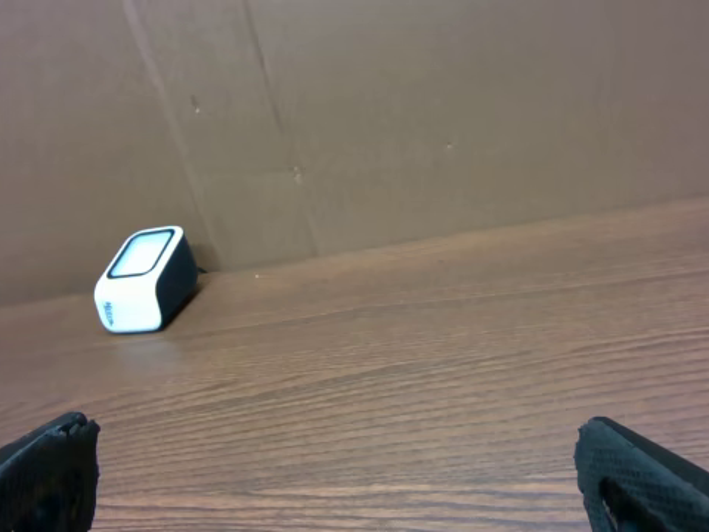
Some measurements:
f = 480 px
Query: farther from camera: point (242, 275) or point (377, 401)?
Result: point (242, 275)
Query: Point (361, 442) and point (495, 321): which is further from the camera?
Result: point (495, 321)
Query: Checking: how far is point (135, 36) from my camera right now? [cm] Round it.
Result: 56 cm
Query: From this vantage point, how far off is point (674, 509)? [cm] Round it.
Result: 7 cm
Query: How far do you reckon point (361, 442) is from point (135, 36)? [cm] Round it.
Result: 53 cm
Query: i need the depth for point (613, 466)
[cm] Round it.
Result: 8 cm
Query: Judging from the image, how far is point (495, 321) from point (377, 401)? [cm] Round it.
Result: 14 cm
